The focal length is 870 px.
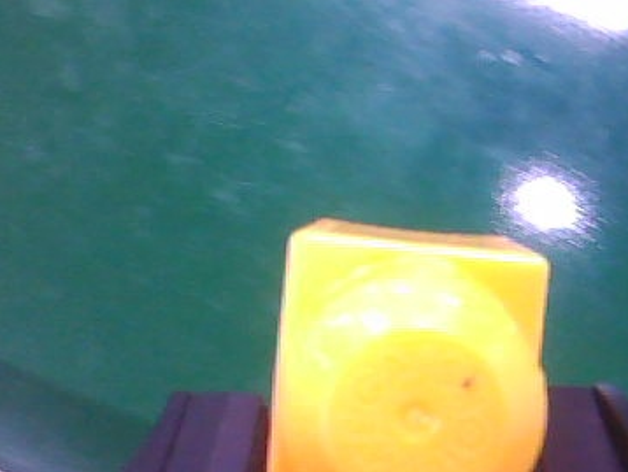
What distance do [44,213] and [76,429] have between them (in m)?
0.075

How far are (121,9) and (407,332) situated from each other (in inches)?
10.70

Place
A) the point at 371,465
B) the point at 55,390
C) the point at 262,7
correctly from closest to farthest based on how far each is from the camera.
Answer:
the point at 371,465 < the point at 55,390 < the point at 262,7

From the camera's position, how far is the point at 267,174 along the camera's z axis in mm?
317

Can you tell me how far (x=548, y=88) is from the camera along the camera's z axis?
326 millimetres

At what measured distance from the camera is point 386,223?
0.313 metres

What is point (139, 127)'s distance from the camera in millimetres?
322

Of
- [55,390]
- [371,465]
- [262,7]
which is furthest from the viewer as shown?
[262,7]

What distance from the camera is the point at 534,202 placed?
0.315m

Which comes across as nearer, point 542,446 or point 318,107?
point 542,446

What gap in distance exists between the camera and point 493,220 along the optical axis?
0.314 metres

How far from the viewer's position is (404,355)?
0.298ft

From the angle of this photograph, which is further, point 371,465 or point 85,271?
point 85,271

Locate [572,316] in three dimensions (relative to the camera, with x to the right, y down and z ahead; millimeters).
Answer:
(93, 29, 306)

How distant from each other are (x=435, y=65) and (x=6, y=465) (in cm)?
20.4

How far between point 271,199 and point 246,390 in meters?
0.068

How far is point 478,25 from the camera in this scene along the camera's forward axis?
332 millimetres

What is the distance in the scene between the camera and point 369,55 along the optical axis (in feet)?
1.080

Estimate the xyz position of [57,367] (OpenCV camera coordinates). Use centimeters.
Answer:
(-8.5, 4.4, 30.2)

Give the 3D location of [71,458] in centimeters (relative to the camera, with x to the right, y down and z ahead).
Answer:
(-7.9, 7.3, 29.4)

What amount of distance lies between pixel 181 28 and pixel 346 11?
6.3 cm

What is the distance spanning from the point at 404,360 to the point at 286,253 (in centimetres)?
22.1

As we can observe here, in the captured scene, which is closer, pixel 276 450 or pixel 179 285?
pixel 276 450
